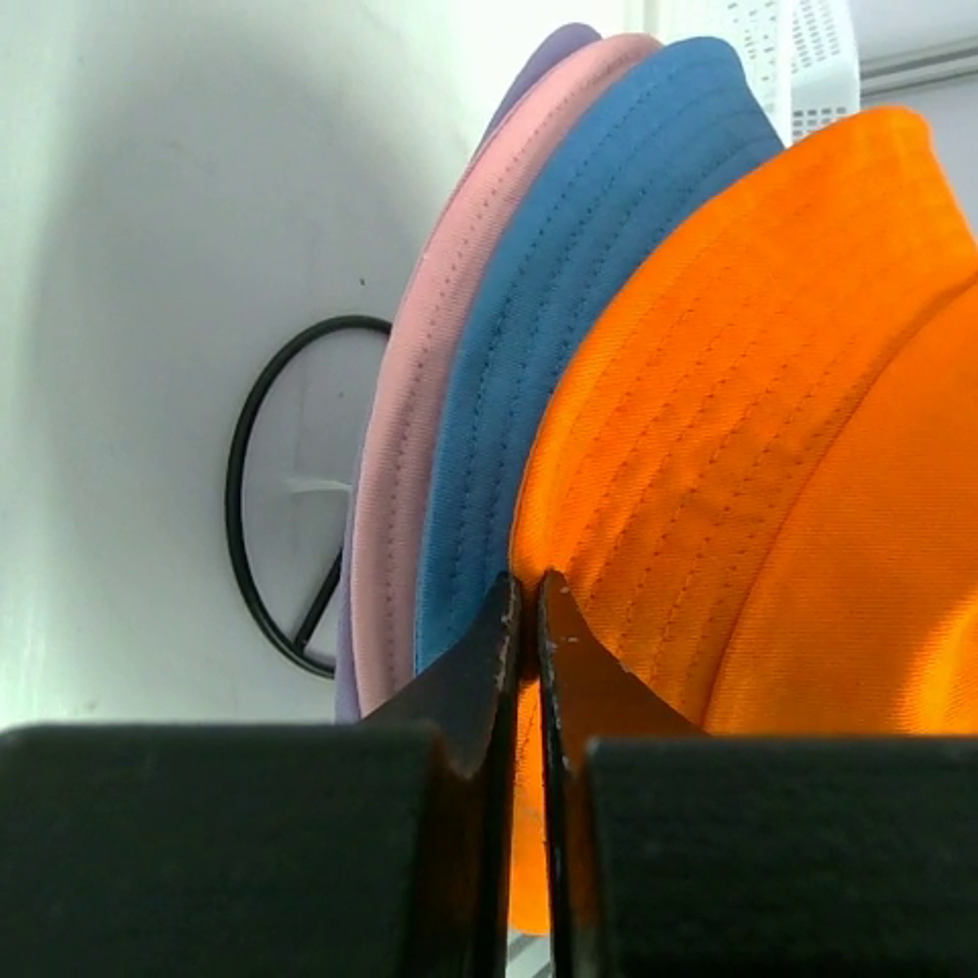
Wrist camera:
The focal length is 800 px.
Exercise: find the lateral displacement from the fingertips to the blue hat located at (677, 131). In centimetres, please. 3.3 cm to the right
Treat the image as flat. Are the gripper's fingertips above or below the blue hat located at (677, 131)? below
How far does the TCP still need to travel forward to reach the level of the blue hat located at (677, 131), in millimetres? 88 mm
